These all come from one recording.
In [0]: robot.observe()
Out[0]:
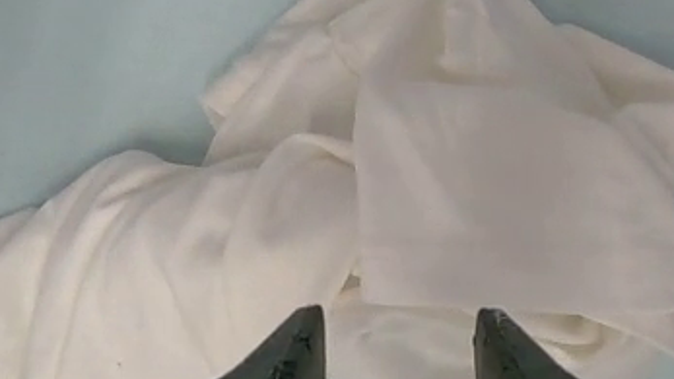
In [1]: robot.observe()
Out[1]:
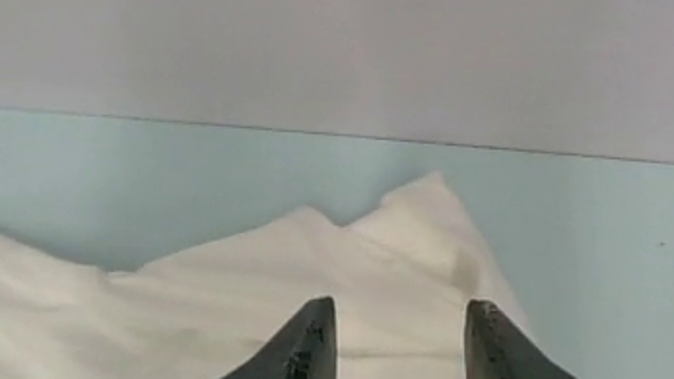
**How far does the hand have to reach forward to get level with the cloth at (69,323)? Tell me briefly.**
The approach depth from the fingertips to the cloth at (69,323) is about 0.10 meters.

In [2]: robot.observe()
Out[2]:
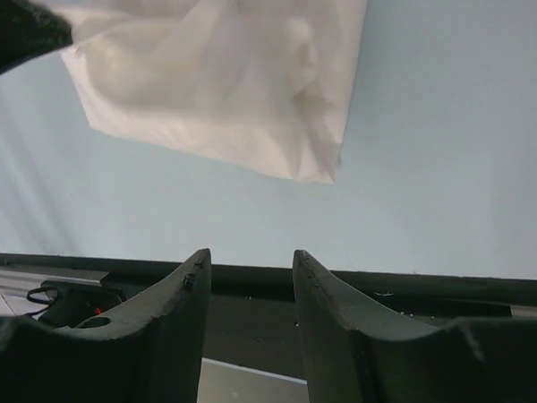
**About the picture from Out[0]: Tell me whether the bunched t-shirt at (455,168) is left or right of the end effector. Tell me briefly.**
Compared with the jaws, the bunched t-shirt at (455,168) is off to the right.

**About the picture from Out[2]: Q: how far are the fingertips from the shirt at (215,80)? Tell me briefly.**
The shirt at (215,80) lies roughly 0.12 meters from the fingertips.

